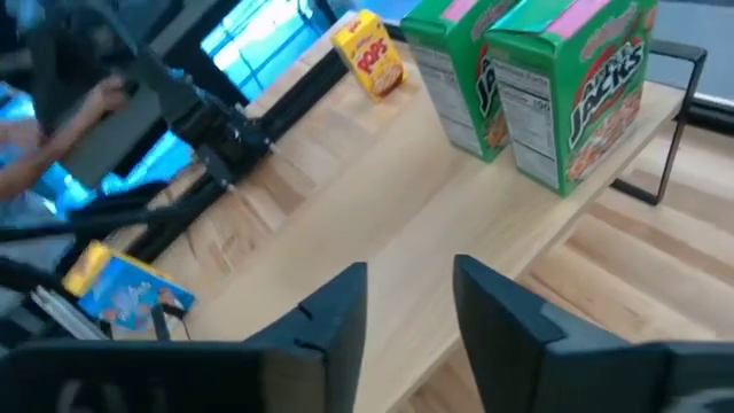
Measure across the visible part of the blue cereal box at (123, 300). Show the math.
Actual span ≈ 8.6 cm
Edges: (113, 324), (141, 263)
Span in the image = sqrt((141 - 113)^2 + (324 - 263)^2) = 67 px
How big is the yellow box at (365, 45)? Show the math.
Actual span ≈ 12.4 cm
Edges: (349, 21), (394, 87)
Span in the image = sqrt((394 - 349)^2 + (87 - 21)^2) = 80 px
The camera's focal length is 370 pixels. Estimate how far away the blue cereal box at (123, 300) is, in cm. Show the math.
Distance from the camera = focal length * actual span / span in the image = 370 * 8.6 / 67 = 47.5 cm
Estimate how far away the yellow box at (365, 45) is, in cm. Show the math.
Distance from the camera = focal length * actual span / span in the image = 370 * 12.4 / 80 = 57.4 cm
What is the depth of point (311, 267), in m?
0.316
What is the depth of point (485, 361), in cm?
8.0
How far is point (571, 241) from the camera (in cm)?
37.9
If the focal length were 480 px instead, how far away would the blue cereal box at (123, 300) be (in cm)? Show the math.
Distance from the camera = focal length * actual span / span in the image = 480 * 8.6 / 67 = 61.6 cm
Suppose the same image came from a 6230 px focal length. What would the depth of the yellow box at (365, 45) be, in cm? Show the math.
Distance from the camera = focal length * actual span / span in the image = 6230 * 12.4 / 80 = 965.6 cm
